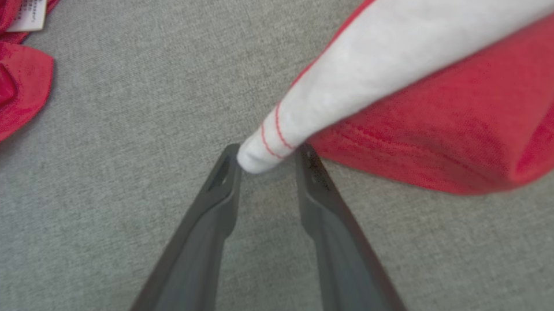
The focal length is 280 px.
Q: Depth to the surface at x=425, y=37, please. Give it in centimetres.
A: 7.0 centimetres.
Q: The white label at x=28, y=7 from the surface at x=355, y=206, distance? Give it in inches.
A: 7.2 inches.
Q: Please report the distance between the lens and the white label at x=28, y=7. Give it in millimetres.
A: 128 millimetres.
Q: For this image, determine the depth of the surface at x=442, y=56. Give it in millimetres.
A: 73 millimetres.
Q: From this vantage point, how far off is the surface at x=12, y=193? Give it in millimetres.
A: 121 millimetres.
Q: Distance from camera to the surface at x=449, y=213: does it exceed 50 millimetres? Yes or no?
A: Yes.
